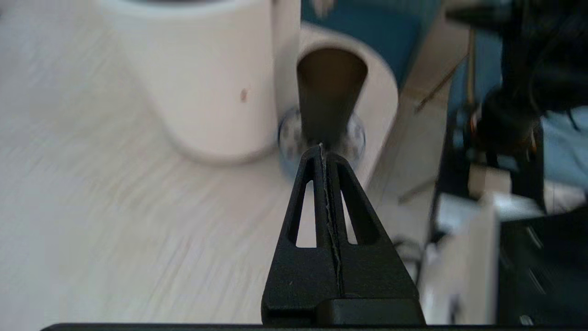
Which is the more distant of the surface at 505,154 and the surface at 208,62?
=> the surface at 505,154
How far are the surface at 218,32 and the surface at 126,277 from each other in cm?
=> 30.6 centimetres
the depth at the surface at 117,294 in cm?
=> 35.4 centimetres
